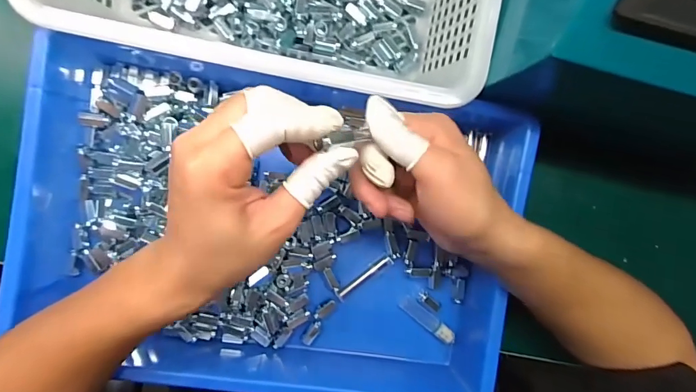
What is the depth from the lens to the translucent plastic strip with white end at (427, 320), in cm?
37.3
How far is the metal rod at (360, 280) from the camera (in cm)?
36.5
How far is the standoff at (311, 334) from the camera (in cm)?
36.3
